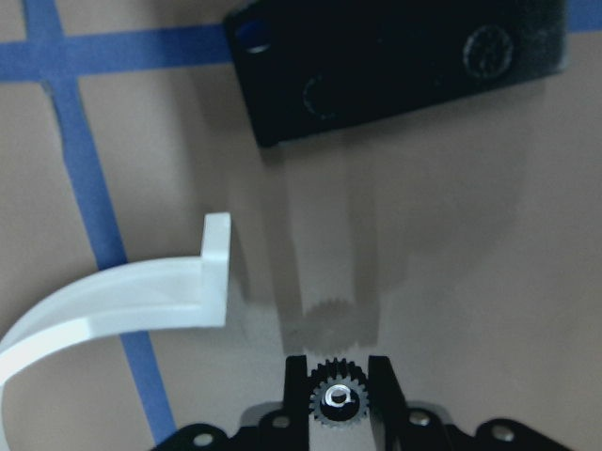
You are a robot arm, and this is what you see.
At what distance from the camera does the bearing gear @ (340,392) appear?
around 15.2 cm
